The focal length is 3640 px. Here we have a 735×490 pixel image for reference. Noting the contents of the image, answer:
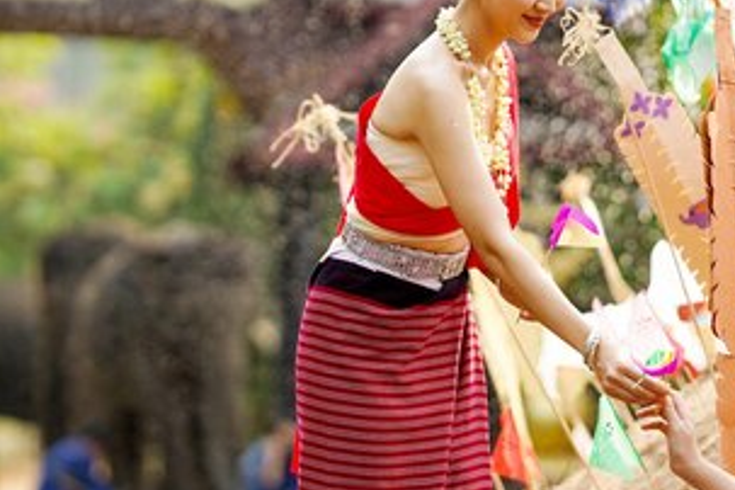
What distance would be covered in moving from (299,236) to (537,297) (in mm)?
16442

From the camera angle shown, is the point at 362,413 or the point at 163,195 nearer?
the point at 362,413

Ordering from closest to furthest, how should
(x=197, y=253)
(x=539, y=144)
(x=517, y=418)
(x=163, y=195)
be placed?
1. (x=517, y=418)
2. (x=539, y=144)
3. (x=197, y=253)
4. (x=163, y=195)

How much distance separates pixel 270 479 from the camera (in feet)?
78.4

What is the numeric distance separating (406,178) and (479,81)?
18 centimetres

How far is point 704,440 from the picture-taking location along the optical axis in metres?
7.88

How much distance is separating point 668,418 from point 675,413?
0.01m

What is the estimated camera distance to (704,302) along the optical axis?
290 inches

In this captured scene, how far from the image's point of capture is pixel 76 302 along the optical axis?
2785cm

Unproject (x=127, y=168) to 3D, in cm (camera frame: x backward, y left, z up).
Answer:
(-4785, 315, 100)

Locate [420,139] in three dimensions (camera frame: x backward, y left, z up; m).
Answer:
(-5.24, -0.08, 0.15)

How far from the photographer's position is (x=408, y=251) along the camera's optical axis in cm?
538

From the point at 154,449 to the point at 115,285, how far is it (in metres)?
1.25

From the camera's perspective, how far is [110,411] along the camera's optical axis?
88.8ft

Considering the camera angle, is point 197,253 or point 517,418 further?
point 197,253

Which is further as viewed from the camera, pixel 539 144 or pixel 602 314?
pixel 539 144

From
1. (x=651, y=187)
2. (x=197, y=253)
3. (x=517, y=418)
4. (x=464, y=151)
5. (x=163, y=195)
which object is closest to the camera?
(x=464, y=151)

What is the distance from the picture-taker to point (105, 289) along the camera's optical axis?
26967 mm

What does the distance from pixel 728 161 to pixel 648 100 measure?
108 centimetres

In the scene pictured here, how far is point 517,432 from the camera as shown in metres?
8.46

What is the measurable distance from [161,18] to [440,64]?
15.6m

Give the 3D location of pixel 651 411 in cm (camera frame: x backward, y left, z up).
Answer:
(-502, -39, -23)

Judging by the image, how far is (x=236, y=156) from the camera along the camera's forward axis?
21.3 meters
